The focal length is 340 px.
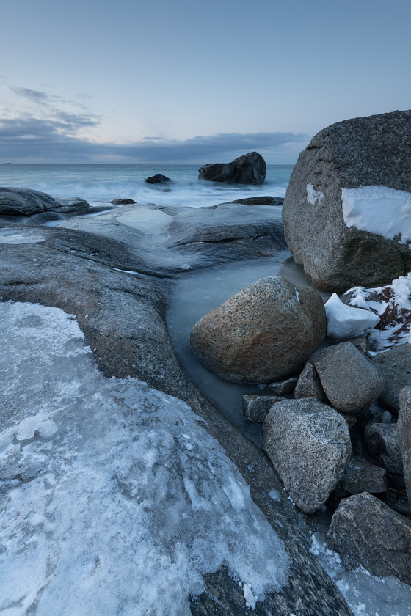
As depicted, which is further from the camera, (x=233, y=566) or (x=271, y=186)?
(x=271, y=186)

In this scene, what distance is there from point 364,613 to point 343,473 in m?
0.55

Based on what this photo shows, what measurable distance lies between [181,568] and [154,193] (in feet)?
62.4

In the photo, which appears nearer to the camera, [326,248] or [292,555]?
[292,555]

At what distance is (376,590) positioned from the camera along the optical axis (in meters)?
1.43

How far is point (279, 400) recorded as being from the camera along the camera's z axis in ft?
7.55

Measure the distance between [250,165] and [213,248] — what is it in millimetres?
18893

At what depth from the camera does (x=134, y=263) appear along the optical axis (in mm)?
4832

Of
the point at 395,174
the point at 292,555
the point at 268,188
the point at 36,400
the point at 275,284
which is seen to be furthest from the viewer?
the point at 268,188

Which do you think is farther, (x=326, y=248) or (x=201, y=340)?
(x=326, y=248)

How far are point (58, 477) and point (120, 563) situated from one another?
1.40 feet

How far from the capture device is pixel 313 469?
5.72 ft

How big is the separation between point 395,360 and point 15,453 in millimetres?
2429

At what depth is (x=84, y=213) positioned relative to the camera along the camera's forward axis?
1036 centimetres

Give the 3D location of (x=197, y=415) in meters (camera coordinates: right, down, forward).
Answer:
(-0.04, 0.62, 1.98)

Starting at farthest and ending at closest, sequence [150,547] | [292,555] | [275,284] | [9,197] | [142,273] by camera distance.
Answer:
[9,197], [142,273], [275,284], [292,555], [150,547]

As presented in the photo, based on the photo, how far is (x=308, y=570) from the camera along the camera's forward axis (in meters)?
1.40

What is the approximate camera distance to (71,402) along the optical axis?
5.79ft

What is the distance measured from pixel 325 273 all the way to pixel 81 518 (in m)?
3.39

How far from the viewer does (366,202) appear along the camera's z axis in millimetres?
3279

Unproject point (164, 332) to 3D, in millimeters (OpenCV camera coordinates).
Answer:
(-344, 207, 2893)

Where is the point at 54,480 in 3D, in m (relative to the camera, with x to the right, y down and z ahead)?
(-0.60, 0.69, 1.37)

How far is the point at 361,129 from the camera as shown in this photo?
340cm
